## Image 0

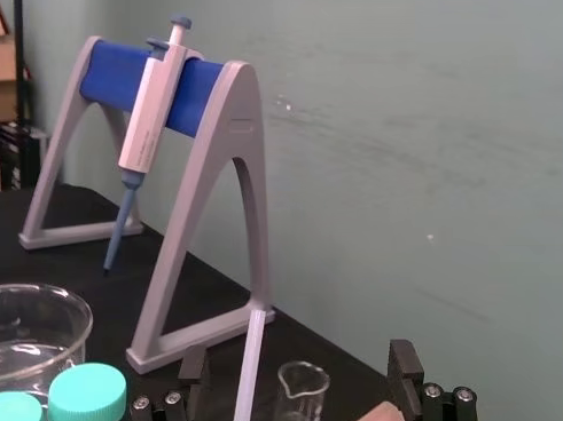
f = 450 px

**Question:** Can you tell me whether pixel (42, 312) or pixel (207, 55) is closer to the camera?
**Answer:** pixel (42, 312)

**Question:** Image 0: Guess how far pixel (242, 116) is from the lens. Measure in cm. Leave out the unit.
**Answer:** 38.1

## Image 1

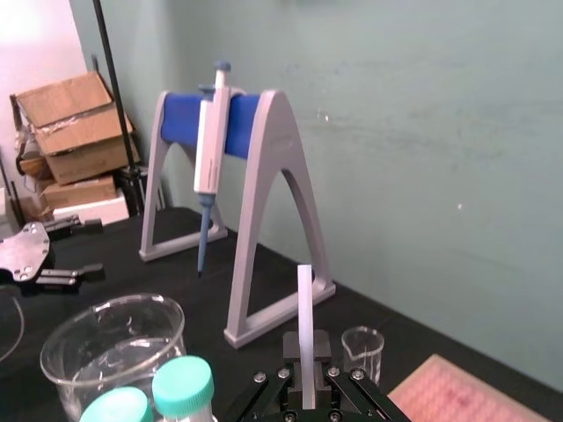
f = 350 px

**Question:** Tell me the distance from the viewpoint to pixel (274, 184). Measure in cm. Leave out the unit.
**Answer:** 99.7

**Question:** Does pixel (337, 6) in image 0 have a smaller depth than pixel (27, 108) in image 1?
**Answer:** Yes

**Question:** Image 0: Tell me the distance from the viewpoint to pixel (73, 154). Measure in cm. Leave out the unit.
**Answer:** 153.9

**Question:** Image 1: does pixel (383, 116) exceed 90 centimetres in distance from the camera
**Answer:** No

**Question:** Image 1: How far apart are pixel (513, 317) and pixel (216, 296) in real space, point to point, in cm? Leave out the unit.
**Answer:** 49.8

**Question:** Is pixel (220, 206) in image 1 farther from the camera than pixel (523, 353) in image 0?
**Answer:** Yes

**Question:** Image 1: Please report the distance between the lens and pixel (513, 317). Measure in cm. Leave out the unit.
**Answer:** 58.2

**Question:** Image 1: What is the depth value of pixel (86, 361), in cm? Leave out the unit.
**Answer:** 26.4

